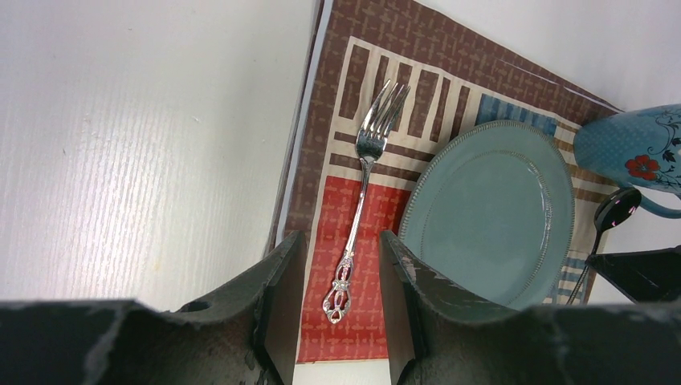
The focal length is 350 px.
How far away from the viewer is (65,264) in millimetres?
217

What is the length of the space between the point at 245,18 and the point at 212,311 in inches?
8.77

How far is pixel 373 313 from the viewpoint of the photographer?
313 millimetres

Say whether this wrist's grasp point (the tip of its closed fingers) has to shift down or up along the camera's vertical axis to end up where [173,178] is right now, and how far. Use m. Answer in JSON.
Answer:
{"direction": "up", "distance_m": 0.029}

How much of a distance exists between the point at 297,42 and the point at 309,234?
0.145 m

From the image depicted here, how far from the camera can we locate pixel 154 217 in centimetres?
23.3

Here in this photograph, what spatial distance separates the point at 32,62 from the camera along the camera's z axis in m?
0.195

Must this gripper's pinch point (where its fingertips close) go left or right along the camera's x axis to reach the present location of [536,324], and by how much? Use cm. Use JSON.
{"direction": "right", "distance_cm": 2.0}

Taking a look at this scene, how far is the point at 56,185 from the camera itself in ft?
0.684

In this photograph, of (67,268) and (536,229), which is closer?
(67,268)

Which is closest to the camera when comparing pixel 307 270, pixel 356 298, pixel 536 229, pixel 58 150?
pixel 58 150

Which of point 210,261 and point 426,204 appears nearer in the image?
point 210,261

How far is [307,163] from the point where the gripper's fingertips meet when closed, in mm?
128

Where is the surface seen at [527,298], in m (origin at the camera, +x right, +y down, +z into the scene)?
(0.194, 0.113, 0.370)

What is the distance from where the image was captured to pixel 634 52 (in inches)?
15.72

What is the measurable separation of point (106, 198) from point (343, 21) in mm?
204

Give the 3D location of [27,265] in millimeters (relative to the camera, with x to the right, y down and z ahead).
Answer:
(-194, 44, 210)

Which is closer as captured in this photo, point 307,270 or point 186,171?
point 186,171

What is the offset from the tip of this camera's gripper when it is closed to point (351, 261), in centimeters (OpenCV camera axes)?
(0.6, 3.9, 14.4)

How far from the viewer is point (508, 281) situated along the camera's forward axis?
365mm

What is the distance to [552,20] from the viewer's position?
0.342 meters

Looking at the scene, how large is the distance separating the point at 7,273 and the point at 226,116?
0.527 feet

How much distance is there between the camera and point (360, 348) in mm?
308

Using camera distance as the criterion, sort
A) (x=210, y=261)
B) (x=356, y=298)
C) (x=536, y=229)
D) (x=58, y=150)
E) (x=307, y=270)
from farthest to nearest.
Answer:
(x=536, y=229) > (x=356, y=298) > (x=307, y=270) > (x=210, y=261) > (x=58, y=150)

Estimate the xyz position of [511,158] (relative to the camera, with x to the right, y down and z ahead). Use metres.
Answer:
(0.160, -0.034, 0.335)
